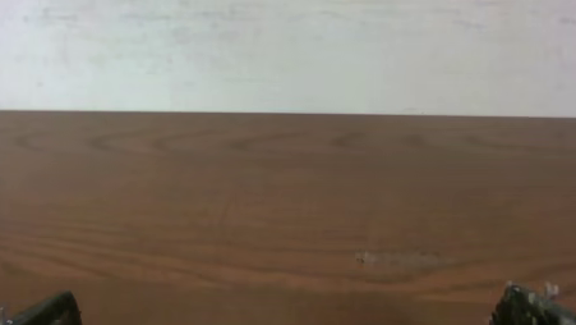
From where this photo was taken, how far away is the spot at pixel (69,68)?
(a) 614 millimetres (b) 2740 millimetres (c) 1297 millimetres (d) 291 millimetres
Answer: a
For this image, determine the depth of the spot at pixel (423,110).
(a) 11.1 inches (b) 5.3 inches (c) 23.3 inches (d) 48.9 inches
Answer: c
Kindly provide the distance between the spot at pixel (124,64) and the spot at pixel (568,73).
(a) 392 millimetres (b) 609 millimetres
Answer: b
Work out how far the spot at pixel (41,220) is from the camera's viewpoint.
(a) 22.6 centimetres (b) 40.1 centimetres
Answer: b
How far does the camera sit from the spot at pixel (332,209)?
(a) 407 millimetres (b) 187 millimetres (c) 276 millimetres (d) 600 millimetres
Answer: a
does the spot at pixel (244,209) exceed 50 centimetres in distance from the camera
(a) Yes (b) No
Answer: b
